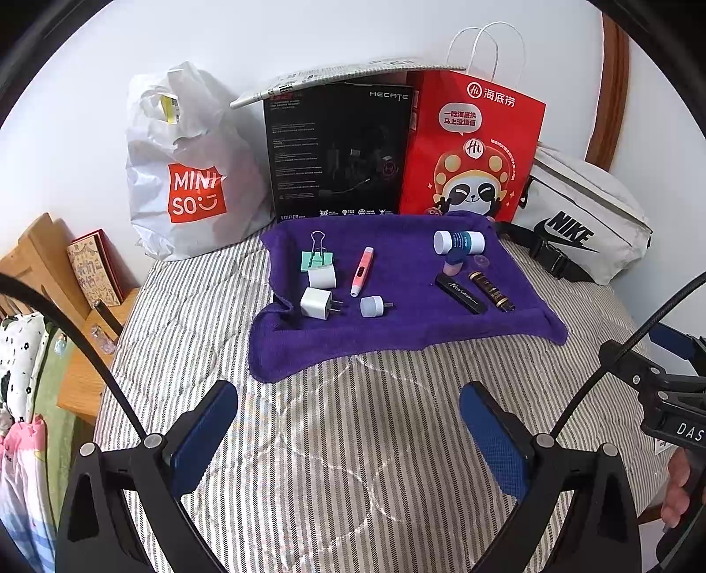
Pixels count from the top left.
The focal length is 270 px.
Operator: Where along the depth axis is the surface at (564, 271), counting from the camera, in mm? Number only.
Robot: 367
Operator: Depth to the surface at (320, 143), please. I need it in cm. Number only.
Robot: 33.7
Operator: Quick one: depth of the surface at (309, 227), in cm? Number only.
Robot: 38.2
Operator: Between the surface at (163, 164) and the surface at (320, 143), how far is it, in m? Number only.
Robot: 0.224
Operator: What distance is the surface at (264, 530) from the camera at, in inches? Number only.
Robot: 6.3
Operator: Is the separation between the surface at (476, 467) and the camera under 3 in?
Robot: No.
